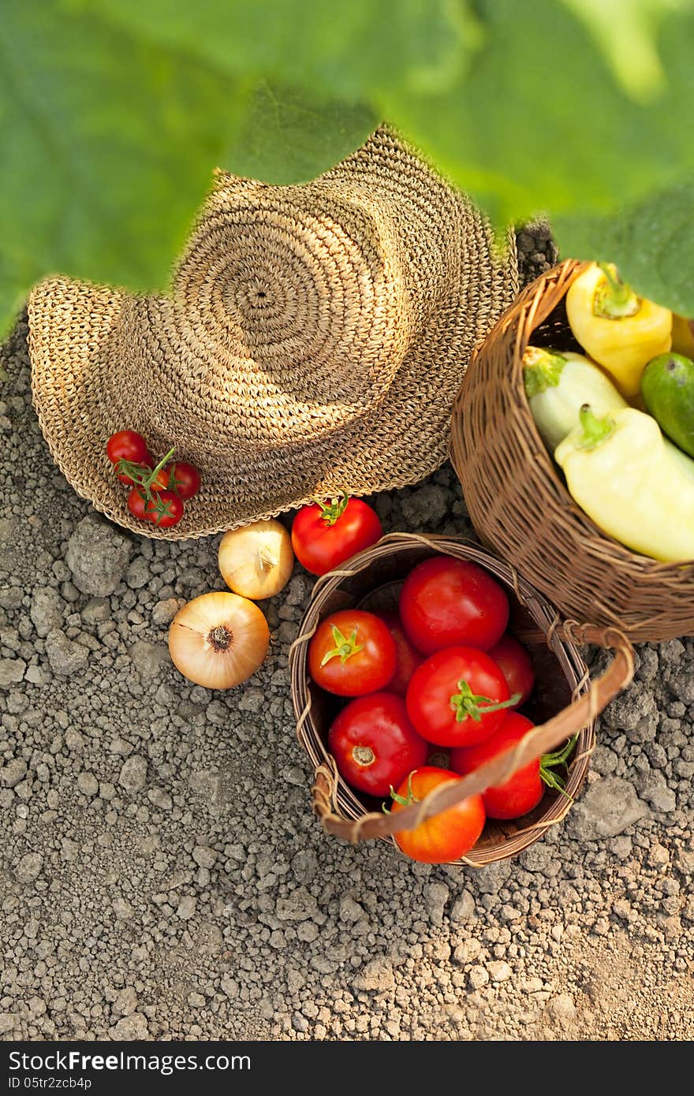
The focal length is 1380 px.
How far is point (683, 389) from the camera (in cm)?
81.9
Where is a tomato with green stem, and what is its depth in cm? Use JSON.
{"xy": [522, 778], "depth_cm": 96.6}
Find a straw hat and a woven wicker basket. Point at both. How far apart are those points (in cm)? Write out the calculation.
Straw hat: at (278, 344), depth ≈ 98.3 cm
Woven wicker basket: at (550, 695), depth ≈ 104.8 cm
Offset across the image ≈ 32.7 cm
Depth offset = 104.8 - 98.3 = 6.5 cm
Total distance = √(offset across the image² + depth offset²) = √(32.7² + 6.5²) = 33.3 cm
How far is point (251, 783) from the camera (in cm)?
107.1
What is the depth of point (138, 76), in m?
0.52
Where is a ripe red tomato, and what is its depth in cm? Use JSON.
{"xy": [452, 605], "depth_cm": 98.7}
